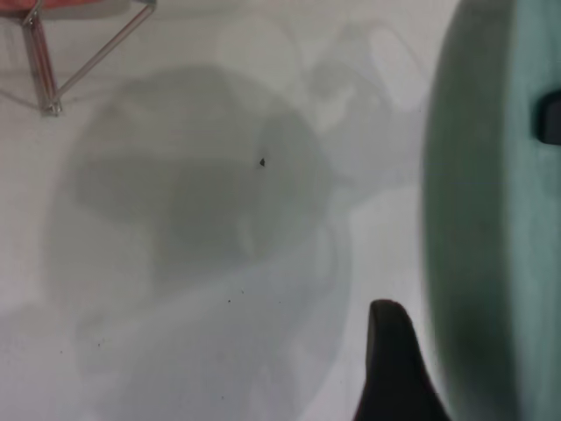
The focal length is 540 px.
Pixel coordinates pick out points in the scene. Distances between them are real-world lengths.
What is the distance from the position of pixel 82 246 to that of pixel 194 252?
0.057m

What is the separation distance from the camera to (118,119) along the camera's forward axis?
24.7 centimetres

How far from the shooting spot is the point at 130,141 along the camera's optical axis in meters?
0.250

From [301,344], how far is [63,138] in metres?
0.175

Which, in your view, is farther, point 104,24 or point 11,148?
point 104,24

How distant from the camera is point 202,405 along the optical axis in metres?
0.263

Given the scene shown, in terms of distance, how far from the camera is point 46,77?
22.5cm

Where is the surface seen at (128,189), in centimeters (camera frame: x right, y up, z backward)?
(-7.2, 1.2, -24.7)

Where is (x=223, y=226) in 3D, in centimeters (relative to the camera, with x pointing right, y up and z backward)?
(-3.3, -0.5, -28.5)

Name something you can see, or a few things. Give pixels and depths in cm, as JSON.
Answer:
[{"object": "plate rack", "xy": [44, 62], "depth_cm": 22.5}]

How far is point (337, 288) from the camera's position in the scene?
347 mm

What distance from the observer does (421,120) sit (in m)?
0.449

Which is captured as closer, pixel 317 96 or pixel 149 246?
pixel 149 246

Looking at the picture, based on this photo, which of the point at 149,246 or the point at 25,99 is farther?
the point at 149,246

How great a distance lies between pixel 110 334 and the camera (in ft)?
0.765

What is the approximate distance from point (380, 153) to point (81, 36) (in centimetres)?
23.1

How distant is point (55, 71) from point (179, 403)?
15.8 cm

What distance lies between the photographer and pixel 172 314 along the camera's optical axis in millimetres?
256
